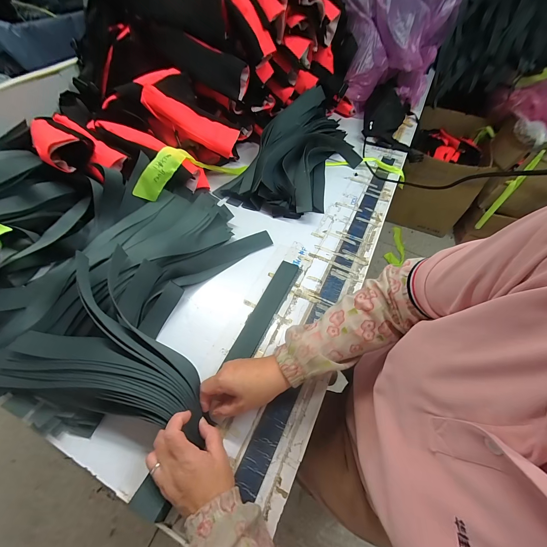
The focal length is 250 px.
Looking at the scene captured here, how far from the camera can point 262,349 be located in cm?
45.1

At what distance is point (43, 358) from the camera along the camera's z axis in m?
0.36

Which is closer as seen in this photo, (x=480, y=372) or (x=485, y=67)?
(x=480, y=372)

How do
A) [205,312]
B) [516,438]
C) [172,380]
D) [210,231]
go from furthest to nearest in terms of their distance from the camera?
[210,231] → [205,312] → [172,380] → [516,438]

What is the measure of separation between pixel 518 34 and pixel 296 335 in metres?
1.77

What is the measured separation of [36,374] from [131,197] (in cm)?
37.6

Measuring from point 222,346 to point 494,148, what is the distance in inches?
62.05

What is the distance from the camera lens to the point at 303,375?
333 mm

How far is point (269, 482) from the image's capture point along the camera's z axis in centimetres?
34.7

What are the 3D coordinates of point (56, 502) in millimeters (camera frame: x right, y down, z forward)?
(-743, 786, 857)

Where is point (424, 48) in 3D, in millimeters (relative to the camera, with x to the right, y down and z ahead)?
(524, -784, 869)

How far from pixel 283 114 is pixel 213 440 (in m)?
0.81

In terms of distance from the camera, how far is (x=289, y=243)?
1.914 ft

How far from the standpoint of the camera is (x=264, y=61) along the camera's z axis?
622 mm

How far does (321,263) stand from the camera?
1.836 ft

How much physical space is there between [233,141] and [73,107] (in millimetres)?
425

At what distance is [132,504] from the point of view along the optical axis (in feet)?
0.98

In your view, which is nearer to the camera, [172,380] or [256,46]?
[172,380]

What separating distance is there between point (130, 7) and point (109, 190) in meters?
0.41

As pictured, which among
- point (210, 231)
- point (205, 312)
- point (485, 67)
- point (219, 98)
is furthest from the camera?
point (485, 67)

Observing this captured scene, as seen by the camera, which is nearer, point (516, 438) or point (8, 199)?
point (516, 438)

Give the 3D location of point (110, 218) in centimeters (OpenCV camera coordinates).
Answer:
(-35.3, -11.9, 54.0)

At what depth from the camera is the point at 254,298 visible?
50.7cm
